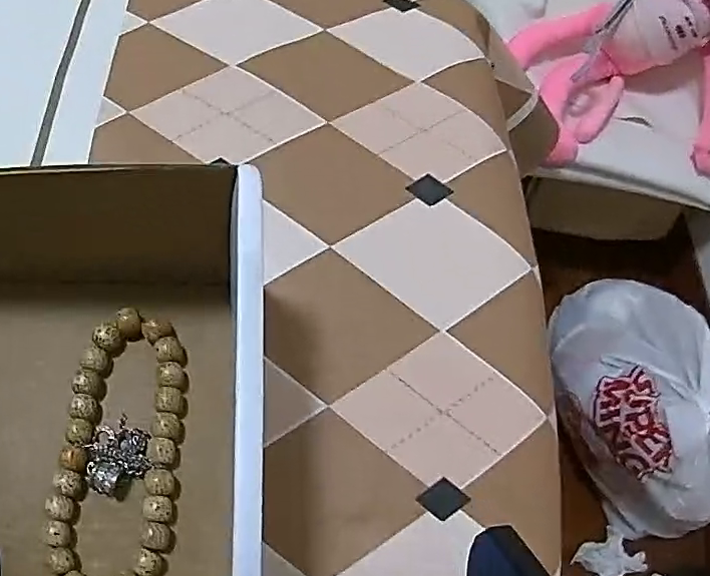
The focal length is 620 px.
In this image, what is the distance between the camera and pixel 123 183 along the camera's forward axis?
0.155 meters

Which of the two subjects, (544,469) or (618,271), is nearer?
(544,469)

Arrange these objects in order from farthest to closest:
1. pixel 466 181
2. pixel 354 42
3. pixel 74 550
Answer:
pixel 354 42 → pixel 466 181 → pixel 74 550

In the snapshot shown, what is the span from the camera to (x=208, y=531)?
17.8cm

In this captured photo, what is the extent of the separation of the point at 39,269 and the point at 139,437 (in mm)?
67

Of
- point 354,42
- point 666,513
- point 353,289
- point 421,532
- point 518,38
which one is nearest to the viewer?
point 421,532

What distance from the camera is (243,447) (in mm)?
125

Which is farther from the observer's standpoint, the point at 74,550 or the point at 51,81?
the point at 51,81

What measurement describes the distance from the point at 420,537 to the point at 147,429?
0.096m

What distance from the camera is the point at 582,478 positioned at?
66.5 centimetres

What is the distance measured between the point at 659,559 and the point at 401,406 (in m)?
0.624

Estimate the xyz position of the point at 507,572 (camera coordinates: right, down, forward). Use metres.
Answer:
(0.027, 0.046, 0.094)

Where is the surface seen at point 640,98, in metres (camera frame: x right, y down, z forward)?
(0.360, -0.238, 0.686)

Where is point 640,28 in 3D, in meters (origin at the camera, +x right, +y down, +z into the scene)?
(0.345, -0.307, 0.628)

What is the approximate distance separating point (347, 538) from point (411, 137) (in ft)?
0.531

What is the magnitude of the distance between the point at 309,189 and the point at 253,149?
2.9 cm

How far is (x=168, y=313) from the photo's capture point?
203mm

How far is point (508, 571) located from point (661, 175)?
2.128 ft

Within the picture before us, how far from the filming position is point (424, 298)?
0.745ft

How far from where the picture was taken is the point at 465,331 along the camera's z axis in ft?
0.738

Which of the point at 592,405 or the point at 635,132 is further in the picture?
the point at 635,132

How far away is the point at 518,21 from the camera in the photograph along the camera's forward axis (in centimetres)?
69.0

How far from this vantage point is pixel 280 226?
22.9 centimetres
